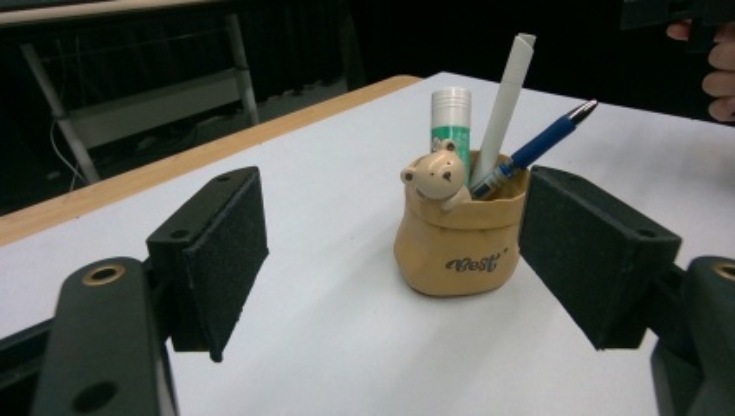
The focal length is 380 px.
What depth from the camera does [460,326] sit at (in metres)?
0.236

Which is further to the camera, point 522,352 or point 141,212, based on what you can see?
point 141,212

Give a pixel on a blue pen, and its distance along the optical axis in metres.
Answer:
[538, 144], 0.226 metres

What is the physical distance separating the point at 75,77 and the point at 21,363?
2.026 metres

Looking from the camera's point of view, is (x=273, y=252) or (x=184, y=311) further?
(x=273, y=252)

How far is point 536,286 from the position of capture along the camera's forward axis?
0.261 m

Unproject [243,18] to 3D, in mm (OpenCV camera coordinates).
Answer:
(-697, -1076, 2112)

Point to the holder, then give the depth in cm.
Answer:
[460,247], 22.8 cm

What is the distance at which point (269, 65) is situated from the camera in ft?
7.675

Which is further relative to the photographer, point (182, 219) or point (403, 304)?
point (403, 304)

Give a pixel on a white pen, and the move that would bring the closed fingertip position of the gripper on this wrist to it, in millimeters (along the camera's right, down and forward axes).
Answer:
(505, 96), offset (81, -65, 125)

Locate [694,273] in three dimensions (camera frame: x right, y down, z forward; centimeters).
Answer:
(6.0, 1.2, 6.9)

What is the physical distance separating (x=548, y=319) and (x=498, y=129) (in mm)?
126

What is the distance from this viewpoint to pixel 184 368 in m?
0.219

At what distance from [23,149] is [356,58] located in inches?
51.88

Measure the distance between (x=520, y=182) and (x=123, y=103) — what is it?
176.9 centimetres

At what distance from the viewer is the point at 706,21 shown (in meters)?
0.265

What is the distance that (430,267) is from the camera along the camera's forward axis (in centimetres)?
23.9

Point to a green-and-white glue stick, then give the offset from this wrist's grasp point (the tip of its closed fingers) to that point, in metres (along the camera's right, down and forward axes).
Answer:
(451, 120), offset (0.049, -0.051, 0.132)

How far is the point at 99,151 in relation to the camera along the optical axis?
185.5 centimetres

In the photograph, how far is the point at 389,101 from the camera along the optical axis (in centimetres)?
57.9
